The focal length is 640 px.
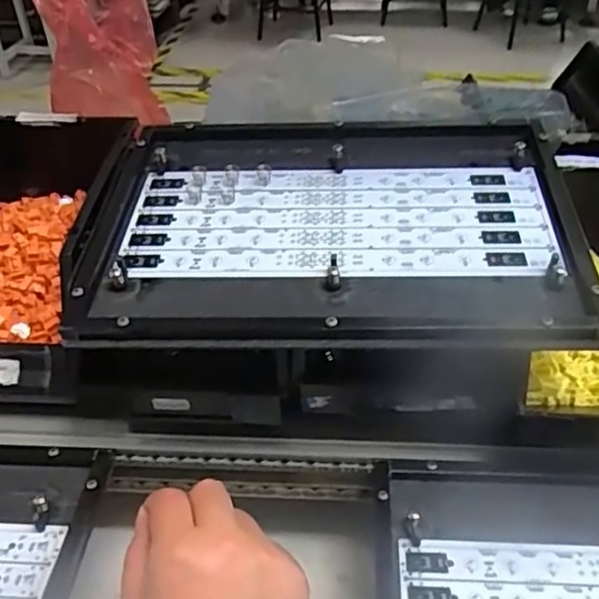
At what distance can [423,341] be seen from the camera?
37.4cm

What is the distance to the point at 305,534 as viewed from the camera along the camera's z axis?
0.530 metres

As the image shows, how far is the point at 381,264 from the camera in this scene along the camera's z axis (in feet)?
1.384

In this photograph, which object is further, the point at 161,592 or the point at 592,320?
the point at 592,320

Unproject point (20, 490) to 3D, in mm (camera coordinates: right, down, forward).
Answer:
(-194, 133, 449)

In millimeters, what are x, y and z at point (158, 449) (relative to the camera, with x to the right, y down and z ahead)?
(-103, 109, 469)

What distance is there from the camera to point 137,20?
0.667 m

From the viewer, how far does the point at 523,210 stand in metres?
0.450

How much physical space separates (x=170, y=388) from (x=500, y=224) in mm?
252

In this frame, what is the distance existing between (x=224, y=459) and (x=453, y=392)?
0.567ft

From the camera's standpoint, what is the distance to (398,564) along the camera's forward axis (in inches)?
15.54

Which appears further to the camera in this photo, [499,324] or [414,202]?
[414,202]

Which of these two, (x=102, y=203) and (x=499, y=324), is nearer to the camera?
(x=499, y=324)

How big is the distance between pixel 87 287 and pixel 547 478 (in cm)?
33.3

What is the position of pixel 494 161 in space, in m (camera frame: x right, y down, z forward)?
(0.151, -0.106, 0.491)

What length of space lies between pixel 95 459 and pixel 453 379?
260 millimetres

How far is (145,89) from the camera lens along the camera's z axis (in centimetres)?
64.9

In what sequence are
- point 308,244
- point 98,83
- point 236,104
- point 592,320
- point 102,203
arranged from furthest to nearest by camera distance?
point 98,83
point 236,104
point 102,203
point 308,244
point 592,320

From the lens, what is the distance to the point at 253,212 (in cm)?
47.1

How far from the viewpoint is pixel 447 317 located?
374 millimetres

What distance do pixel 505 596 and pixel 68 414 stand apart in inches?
13.06

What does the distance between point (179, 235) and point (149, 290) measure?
56mm

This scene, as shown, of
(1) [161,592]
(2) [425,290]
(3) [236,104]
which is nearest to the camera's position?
(1) [161,592]
